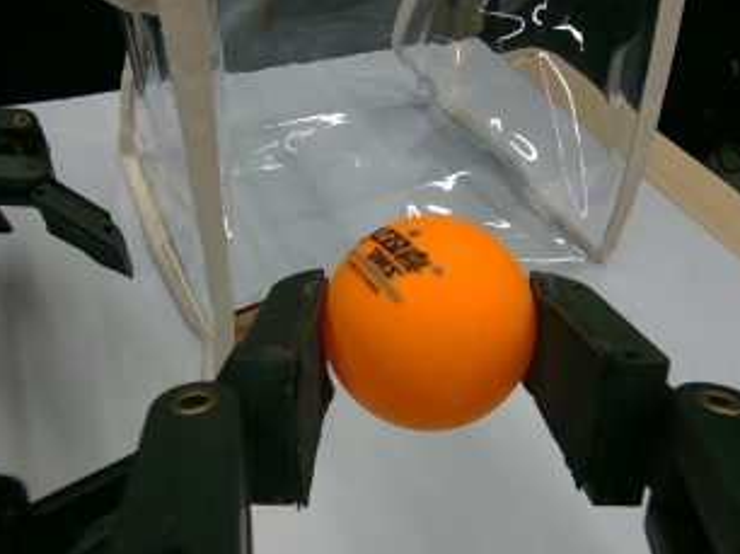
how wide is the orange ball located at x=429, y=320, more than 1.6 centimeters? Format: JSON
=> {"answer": true}
